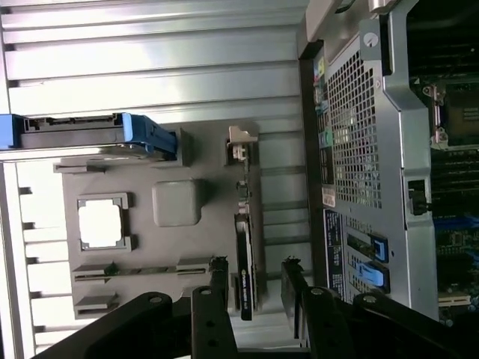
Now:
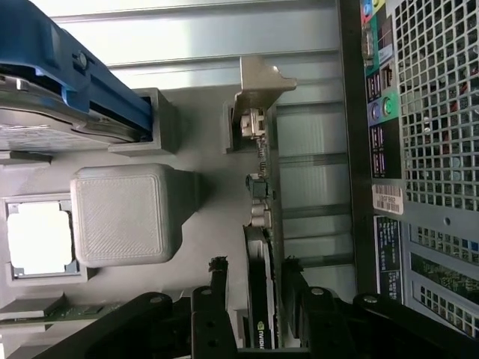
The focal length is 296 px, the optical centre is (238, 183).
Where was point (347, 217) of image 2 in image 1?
[306, 209]
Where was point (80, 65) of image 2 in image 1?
[152, 131]
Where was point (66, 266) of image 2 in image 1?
[117, 242]
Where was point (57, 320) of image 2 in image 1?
[113, 275]
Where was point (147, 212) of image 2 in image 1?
[187, 201]
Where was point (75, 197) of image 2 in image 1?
[155, 195]
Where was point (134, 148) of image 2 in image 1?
[165, 165]
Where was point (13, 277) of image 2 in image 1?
[82, 249]
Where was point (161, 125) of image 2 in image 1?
[182, 150]
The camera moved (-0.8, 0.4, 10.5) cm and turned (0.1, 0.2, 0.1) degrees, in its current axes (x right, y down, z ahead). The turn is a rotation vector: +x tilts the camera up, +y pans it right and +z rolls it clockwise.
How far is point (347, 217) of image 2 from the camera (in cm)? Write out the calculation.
Same point in image 1: (306, 209)
Lens distortion: small
Corrected for the turn = (306, 209) rotated by (-0.1, -0.2, -0.1) degrees = (305, 209)
Parallax in x = 305 - 347 = -42 px
Pixels from centre = 305 - 238 = 67 px
Depth = (focal length · move right - pixels from centre · move ahead) / parallax = (296 · (-0.8) - 67 · 10.5) / (-42) = (-236.8 - 703.5) / (-42) = -940.3 / (-42) = 22.4 cm
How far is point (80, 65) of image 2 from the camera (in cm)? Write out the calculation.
Same point in image 1: (152, 131)
Lens distortion: small
Corrected for the turn = (152, 131) rotated by (-0.1, -0.2, -0.1) degrees = (151, 132)
Parallax in x = 151 - 80 = 71 px
Pixels from centre = 151 - 238 = -87 px
Depth = (focal length · move right - pixels from centre · move ahead) / parallax = (296 · (-0.8) - (-87) · 10.5) / 71 = (-236.8 - (-913.5)) / 71 = 676.7 / 71 = 9.5 cm
